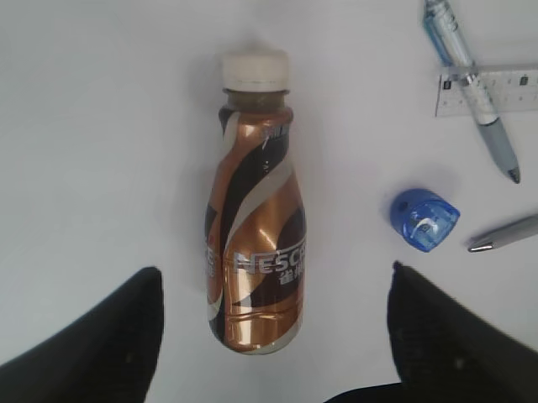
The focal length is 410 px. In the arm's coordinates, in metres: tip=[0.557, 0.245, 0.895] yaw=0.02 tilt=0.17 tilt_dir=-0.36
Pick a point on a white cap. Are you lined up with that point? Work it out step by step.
White cap: at (255, 70)
Spot straight below the gripper: (246, 178)
Error right in the image ≈ 0.006 m
Error up in the image ≈ 0.049 m
Image right, in the arm's axes = (cos(yaw), sin(yaw)) = (cos(0.02), sin(0.02)) = (1.000, 0.020)
Image up, in the arm's axes = (-sin(yaw), cos(yaw)) = (-0.020, 1.000)
Move = error right · image right + error up · image up = 0.006 · (1.000, 0.020) + 0.049 · (-0.020, 1.000) = (0.005, 0.049) m
Goal = tip + move = (0.557, 0.245) + (0.005, 0.049) = (0.562, 0.294) m
Distance to move = √(0.005² + 0.049²) = 0.049 m
Lined up (within 0.02 m)? 0.049 ≥ 0.02, so no
